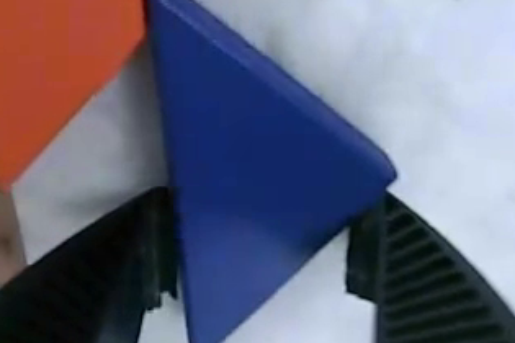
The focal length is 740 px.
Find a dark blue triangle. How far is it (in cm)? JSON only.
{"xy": [273, 172], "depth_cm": 10.9}
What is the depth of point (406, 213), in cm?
11.2
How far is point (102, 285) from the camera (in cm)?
10.2
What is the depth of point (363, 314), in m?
0.128
